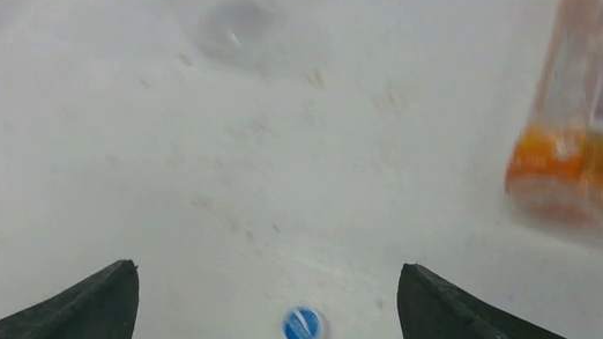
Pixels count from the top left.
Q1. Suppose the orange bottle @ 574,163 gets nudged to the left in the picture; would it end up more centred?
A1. Yes

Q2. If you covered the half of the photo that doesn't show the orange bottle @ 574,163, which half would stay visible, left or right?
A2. Right

